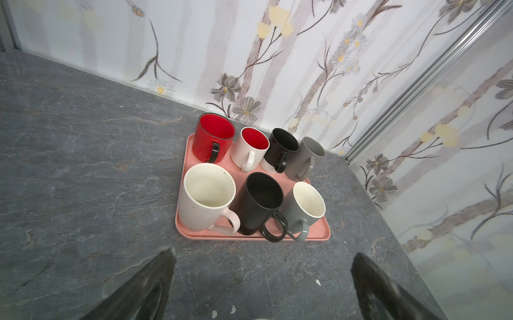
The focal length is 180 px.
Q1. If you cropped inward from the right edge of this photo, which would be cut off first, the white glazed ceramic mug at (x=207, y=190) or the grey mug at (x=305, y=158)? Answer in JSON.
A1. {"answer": "the grey mug"}

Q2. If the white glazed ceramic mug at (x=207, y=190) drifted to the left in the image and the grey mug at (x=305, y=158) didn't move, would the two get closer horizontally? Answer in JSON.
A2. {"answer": "no"}

